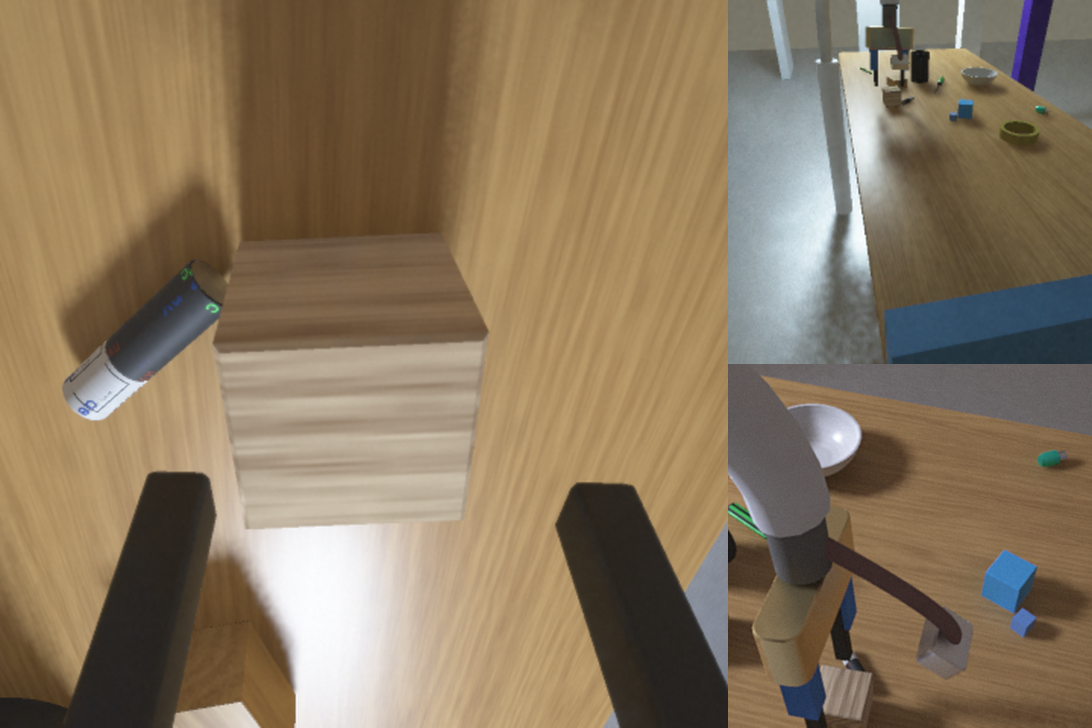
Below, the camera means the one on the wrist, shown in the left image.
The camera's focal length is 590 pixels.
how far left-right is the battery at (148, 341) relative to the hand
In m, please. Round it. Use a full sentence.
In the left-right direction, the battery at (148, 341) is displaced from the claw by 0.05 m left.
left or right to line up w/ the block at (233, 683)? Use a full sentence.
The lateral correction needed for the block at (233, 683) is to the left.
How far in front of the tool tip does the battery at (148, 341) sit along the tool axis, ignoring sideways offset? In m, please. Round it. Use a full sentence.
In the pointing direction, the distance still to close between the jaws and the battery at (148, 341) is 0.04 m.
